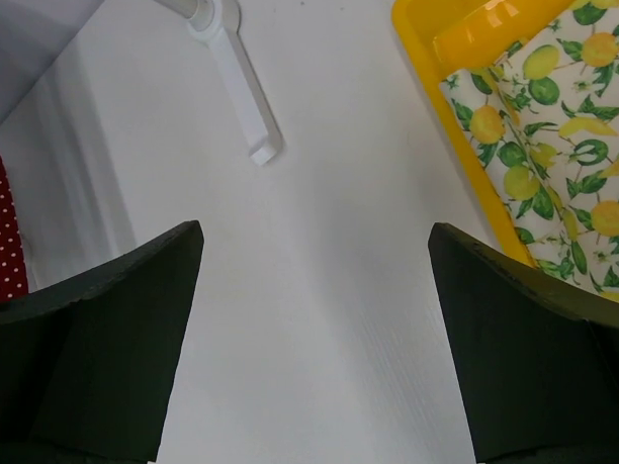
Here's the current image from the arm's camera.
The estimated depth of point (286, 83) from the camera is 407 mm.
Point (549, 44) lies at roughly 273 mm from the camera.
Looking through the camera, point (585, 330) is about 64 mm away.
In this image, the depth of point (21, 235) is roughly 655 mm.
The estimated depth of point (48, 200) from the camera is 622 mm.
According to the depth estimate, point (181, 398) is 458 mm from the camera.
